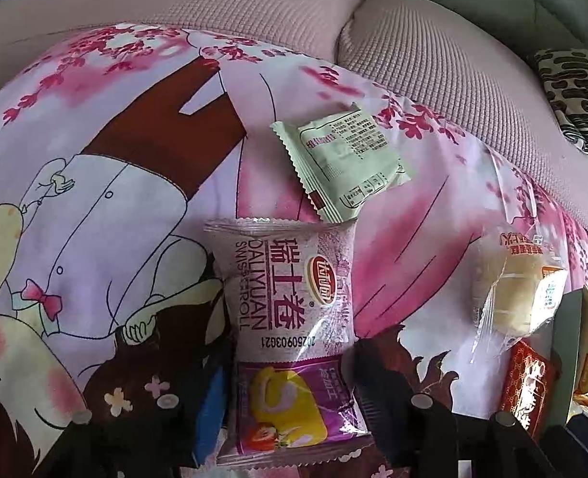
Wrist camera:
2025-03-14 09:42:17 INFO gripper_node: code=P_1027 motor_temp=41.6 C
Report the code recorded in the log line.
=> The recorded code is P_1027.
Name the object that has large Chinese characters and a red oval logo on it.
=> A packaged Swiss roll
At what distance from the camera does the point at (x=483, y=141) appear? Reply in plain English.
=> Relative to the camera, the point at (x=483, y=141) sits at a depth of 9.9 in.
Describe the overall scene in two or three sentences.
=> Several wrapped snacks lie on a pink and white cloth printed with cartoon figures and blossoms. A Swiss roll packet with a purple and yellow end sits between dark gripper fingers, with a pale green packet behind it and a clear-wrapped item to the right. Ribbed, pale pinkish fabric runs along the back.
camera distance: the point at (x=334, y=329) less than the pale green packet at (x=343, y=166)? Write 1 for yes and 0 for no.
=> 1
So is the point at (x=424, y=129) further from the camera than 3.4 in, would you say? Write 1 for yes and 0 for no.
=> 1
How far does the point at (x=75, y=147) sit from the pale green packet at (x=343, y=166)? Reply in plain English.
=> In the real scene, the pale green packet at (x=343, y=166) and the point at (x=75, y=147) are separated by 5.9 in, point to point.
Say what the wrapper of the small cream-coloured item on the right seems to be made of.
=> It seems to be made of clear plastic film.
